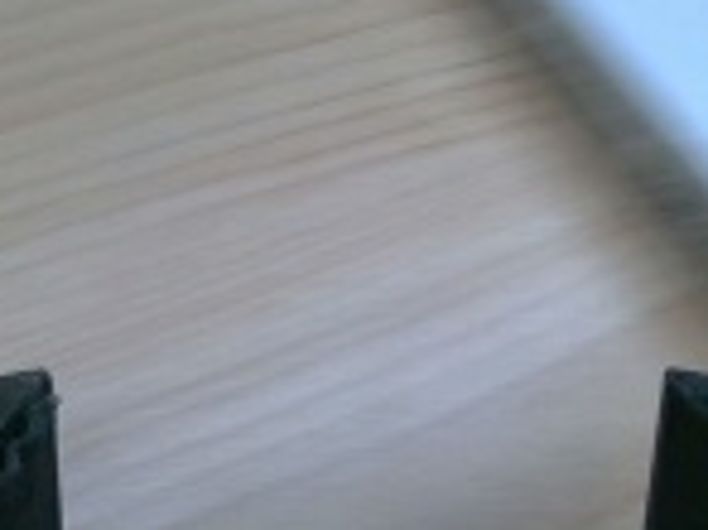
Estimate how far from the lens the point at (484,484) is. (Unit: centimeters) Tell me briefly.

Measured from the camera, the point at (484,484) is 12.3 cm away.

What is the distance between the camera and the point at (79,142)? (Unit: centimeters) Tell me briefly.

Looking through the camera, the point at (79,142) is about 14.6 cm away.

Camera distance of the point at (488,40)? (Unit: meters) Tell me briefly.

The distance from the camera to the point at (488,40) is 0.172 m.

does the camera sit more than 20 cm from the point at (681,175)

no

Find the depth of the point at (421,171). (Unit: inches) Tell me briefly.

The depth of the point at (421,171) is 6.0 in.

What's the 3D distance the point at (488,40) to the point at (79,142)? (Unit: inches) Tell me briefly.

Between the point at (488,40) and the point at (79,142), the distance is 2.6 in.

